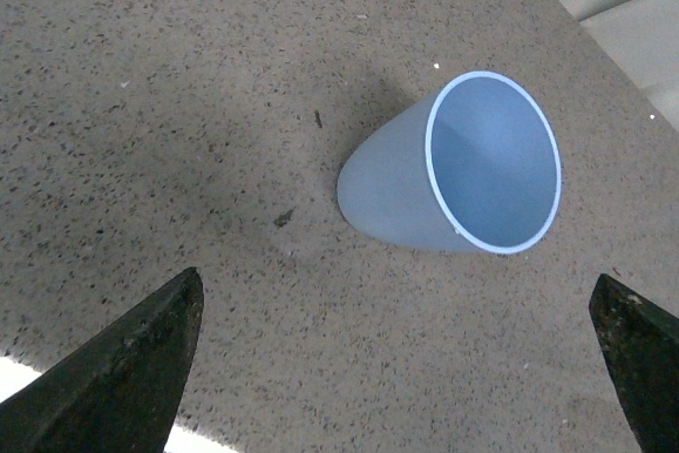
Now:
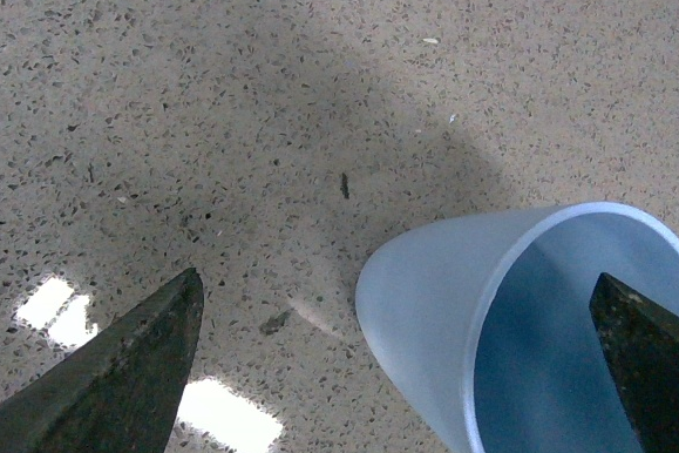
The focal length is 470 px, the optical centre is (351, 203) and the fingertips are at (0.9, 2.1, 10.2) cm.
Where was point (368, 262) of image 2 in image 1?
[342, 171]
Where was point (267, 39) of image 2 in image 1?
[251, 18]
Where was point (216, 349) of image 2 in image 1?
[245, 238]
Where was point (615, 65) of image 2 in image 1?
[488, 30]
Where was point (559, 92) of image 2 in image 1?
[454, 50]
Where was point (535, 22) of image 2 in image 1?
[430, 2]
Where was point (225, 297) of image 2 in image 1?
[247, 201]
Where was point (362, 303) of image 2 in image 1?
[343, 199]
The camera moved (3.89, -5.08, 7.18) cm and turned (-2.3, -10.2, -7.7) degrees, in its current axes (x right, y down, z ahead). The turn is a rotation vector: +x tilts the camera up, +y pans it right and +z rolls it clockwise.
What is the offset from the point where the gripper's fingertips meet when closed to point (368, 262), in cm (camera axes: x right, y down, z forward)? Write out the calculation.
Same point in image 1: (342, 171)
Lens distortion: small
Without the rotation = (342, 171) rotated by (2.3, 10.2, 7.7) degrees = (432, 156)
Disparity in y = 156 - 262 = -106 px
Pixels from centre = 156 - 203 = -47 px
Depth = (focal length * move down - pixels from centre * move ahead) / disparity = (470 * (-5.08) - (-47) * 7.18) / (-106) = (-2387.6 - (-337.46)) / (-106) = -2050.14 / (-106) = 19.3 cm
Right of the camera = (x - centre x) * depth / focal length = (368 - 351) * 19.3 / 470 = 0.7 cm
Down from the camera = (y - centre y) * depth / focal length = (262 - 203) * 19.3 / 470 = 2.4 cm
From the fingertips = (right, down, depth) - fingertips = (0.7, 2.4, 19.3) - (0.9, 2.1, 10.2) = (-0.2, 0.3, 9.1) cm
Between the fingers? no
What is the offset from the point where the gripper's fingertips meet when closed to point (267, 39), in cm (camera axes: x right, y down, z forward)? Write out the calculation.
Same point in image 1: (251, 18)
Lens distortion: small
Without the rotation = (251, 18) rotated by (2.3, 10.2, 7.7) degrees = (362, -7)
Disparity in x = 362 - 267 = 95 px
Pixels from centre = 362 - 351 = 11 px
Depth = (focal length * move right - pixels from centre * move ahead) / disparity = (470 * 3.89 - 11 * 7.18) / 95 = (1828.3 - 78.98) / 95 = 1749.32 / 95 = 18.4 cm
Right of the camera = (x - centre x) * depth / focal length = (267 - 351) * 18.4 / 470 = -3.3 cm
Down from the camera = (y - centre y) * depth / focal length = (39 - 203) * 18.4 / 470 = -6.4 cm
From the fingertips = (right, down, depth) - fingertips = (-3.3, -6.4, 18.4) - (0.9, 2.1, 10.2) = (-4.2, -8.5, 8.2) cm
Between the fingers? no
